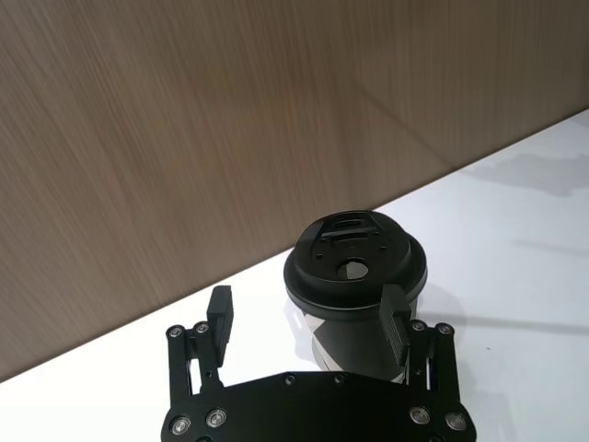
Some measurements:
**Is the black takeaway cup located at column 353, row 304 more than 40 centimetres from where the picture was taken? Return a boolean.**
False

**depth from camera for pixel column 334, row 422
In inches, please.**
4.2 inches

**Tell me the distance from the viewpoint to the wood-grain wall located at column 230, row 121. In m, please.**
0.343 metres

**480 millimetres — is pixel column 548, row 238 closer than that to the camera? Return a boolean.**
True

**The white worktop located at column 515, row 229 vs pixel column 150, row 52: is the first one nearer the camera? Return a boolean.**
False

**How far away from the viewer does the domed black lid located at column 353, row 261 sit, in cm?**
20.9 centimetres

